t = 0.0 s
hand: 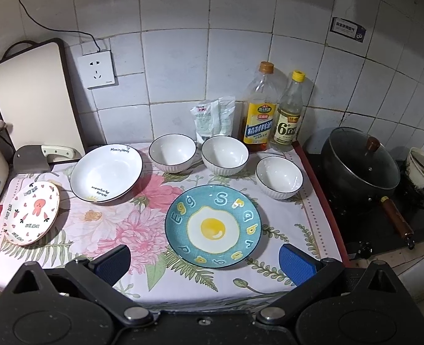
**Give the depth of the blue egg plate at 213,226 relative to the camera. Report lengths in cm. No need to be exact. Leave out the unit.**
49

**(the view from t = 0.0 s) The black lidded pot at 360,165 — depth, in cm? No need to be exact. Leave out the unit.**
57

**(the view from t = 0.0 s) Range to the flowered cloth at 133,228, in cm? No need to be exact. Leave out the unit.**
48

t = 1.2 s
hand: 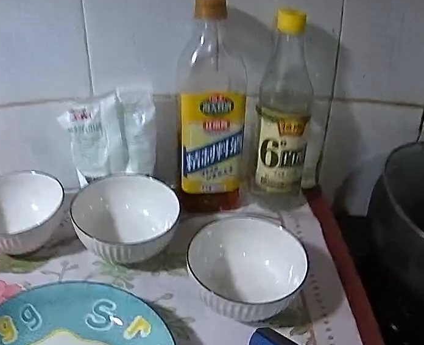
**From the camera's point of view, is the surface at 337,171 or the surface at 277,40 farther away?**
surface at 337,171

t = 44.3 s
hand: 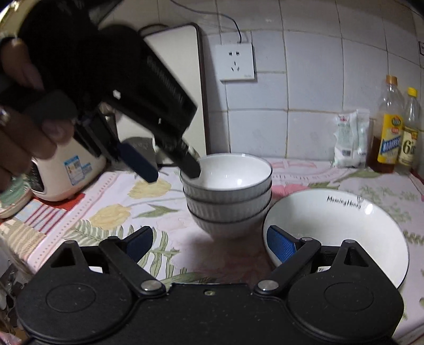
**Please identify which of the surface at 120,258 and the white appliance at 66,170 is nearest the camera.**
surface at 120,258

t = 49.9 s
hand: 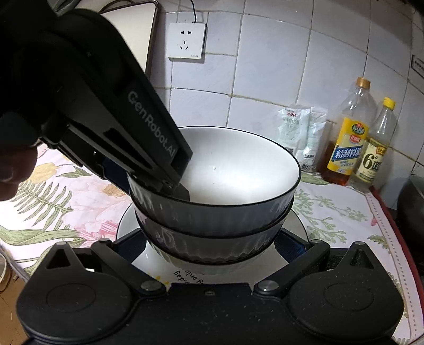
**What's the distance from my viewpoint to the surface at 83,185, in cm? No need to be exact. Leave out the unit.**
32

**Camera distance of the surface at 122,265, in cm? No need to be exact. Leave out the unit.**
7

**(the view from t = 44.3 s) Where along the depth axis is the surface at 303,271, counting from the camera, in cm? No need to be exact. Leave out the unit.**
7

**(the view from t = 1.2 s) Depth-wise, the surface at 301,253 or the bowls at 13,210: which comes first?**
surface at 301,253

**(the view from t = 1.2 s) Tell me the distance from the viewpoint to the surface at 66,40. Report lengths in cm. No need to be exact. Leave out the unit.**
50

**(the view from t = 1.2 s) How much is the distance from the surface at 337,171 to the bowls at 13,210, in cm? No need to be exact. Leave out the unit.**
45

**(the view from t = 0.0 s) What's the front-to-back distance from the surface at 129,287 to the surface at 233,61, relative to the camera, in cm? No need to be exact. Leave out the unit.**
14

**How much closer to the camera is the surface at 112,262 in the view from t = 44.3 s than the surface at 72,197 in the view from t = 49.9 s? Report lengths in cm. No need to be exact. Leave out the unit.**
23

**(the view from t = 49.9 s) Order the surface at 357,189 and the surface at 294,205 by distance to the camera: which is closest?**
surface at 294,205

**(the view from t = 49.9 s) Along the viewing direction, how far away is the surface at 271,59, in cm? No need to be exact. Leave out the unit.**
35

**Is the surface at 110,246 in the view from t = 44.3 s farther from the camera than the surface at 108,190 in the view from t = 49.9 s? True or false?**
false

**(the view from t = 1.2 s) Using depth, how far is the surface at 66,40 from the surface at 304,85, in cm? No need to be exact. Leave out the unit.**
28

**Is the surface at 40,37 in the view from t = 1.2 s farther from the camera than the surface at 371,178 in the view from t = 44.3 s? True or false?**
true

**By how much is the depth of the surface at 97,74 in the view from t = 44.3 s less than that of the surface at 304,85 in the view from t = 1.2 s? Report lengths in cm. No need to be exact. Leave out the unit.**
43

